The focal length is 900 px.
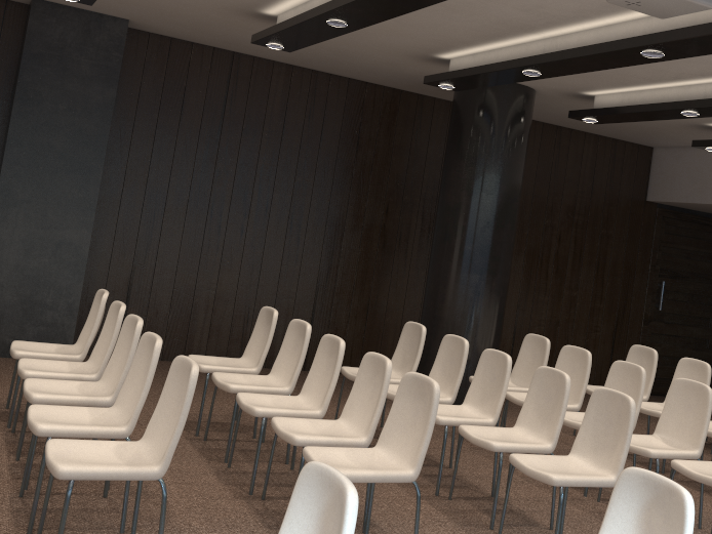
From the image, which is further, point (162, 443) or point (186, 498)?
point (186, 498)

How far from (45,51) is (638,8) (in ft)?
18.3

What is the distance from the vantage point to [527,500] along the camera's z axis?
599 cm

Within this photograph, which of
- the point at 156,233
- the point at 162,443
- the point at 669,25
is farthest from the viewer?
the point at 156,233

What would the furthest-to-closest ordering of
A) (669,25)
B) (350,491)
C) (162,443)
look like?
1. (669,25)
2. (162,443)
3. (350,491)

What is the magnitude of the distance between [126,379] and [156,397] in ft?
8.78

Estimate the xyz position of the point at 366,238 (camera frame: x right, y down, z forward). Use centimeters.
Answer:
(12, -32, 981)

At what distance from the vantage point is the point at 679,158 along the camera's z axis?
10.9 m

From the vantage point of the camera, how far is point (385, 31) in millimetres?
6977

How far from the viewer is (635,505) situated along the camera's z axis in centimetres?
326

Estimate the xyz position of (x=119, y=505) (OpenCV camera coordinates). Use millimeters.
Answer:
(-1204, 1208, 4812)

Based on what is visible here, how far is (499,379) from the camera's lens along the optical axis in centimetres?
614

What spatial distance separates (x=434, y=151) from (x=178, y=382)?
635cm

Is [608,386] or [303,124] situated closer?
[608,386]

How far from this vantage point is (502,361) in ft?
20.1

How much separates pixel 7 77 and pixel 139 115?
47.8 inches

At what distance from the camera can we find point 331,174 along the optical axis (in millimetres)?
9563

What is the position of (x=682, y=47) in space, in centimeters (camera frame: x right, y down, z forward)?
(193, -129, 513)

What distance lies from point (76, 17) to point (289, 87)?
2.26m

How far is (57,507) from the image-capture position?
466 cm

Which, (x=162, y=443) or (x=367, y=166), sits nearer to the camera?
(x=162, y=443)

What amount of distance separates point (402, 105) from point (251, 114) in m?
1.73

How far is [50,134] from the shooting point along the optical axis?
8019mm
